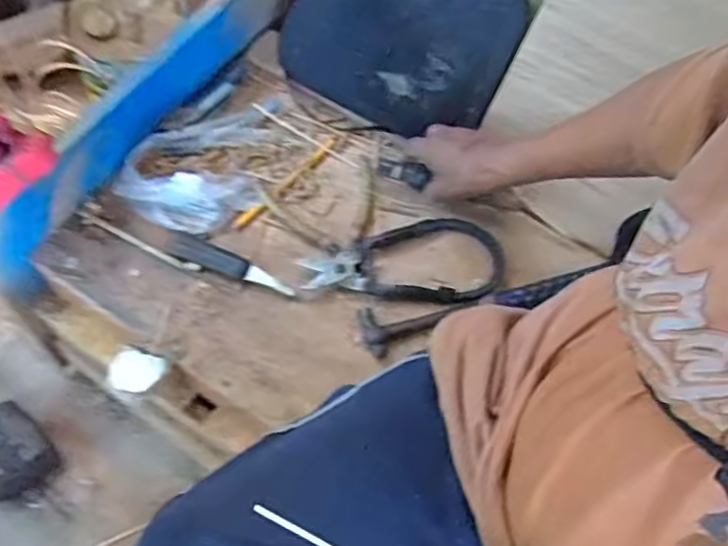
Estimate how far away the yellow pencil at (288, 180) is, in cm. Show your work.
Opposite edges: (234, 229), (339, 137)
Actual span parallel to the image plane: about 15.3 cm
Apparent span = sqrt((339 - 234)^2 + (229 - 137)^2) = 140 px
Focal length: about 640 px
Depth = focal length * actual span / apparent span = 640 * 15.3 / 140 = 69.9 cm
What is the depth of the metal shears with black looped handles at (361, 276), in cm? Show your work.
Opposite edges: (299, 261), (505, 261)
Actual span parallel to the image plane: about 21.5 cm
Apparent span = 505 - 299 = 206 px
Depth = focal length * actual span / apparent span = 640 * 21.5 / 206 = 66.8 cm
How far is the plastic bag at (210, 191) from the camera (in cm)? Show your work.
Opposite edges: (253, 107), (160, 224)
Actual span parallel to the image plane: about 15.9 cm
Apparent span = sqrt((253 - 160)^2 + (224 - 107)^2) = 149 px
Depth = focal length * actual span / apparent span = 640 * 15.9 / 149 = 68.3 cm
